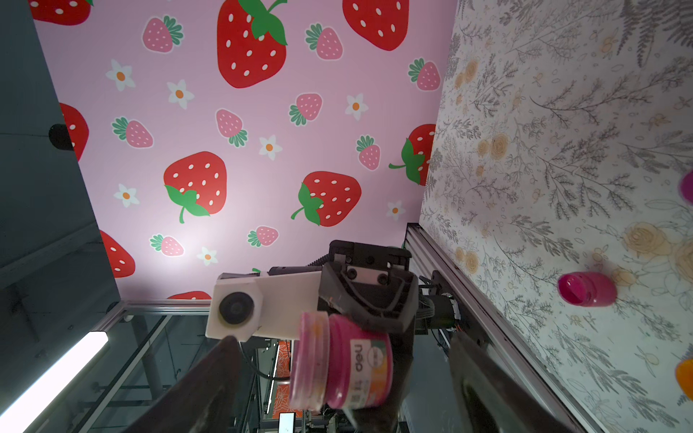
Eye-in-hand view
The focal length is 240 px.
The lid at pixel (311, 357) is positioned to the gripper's left.
